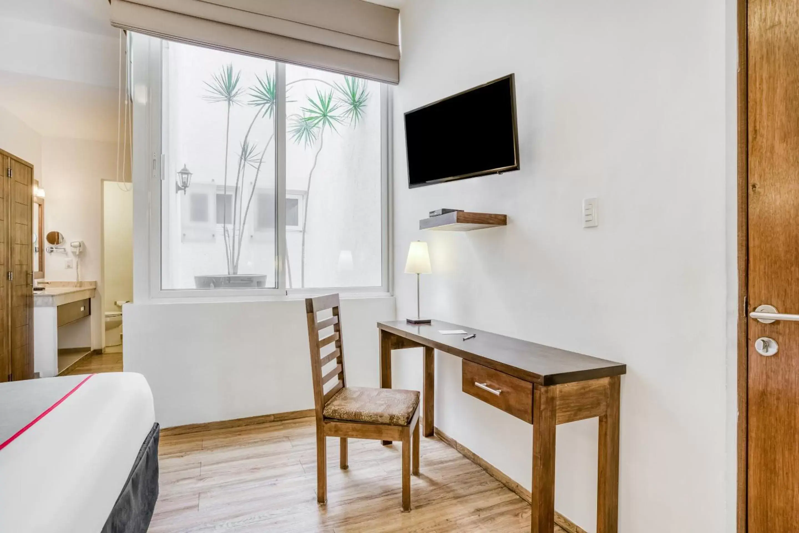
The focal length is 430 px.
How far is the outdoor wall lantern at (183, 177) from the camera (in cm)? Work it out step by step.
Edges: (185, 164), (180, 190)
Actual span: about 17.8 cm
Span in pixels = sqrt((185 - 180)^2 + (190 - 164)^2) = 26 px
Depth = focal length * actual span / span in pixels = 430 * 17.8 / 26 = 294.4 cm
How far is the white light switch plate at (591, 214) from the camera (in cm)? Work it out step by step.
Edges: (589, 198), (590, 227)
Actual span: about 11.4 cm
Span in pixels = sqrt((590 - 589)^2 + (227 - 198)^2) = 29 px
Depth = focal length * actual span / span in pixels = 430 * 11.4 / 29 = 169.0 cm
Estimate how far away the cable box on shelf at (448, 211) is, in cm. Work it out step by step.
Edges: (429, 216), (462, 210)
Actual span: about 17.5 cm
Span in pixels = sqrt((462 - 429)^2 + (216 - 210)^2) = 34 px
Depth = focal length * actual span / span in pixels = 430 * 17.5 / 34 = 221.3 cm
